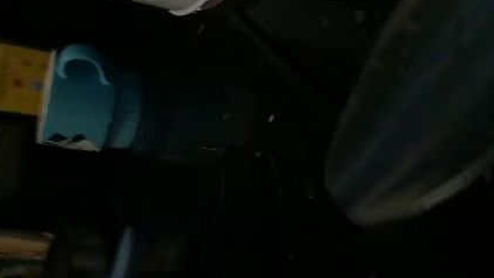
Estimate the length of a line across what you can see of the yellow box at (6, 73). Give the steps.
Real span ~ 7.6 cm
Edges: (0, 110), (12, 44)
Span in the image = sqrt((12 - 0)**2 + (110 - 44)**2) = 67 px
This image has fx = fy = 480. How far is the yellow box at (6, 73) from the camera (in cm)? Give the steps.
Depth = focal length * real span / span in the image = 480 * 7.6 / 67 = 54.4 cm
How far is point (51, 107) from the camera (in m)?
0.405
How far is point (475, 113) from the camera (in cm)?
9.7
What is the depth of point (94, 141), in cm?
42.4
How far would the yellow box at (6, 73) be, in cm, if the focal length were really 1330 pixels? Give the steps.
Depth = focal length * real span / span in the image = 1330 * 7.6 / 67 = 150.9 cm
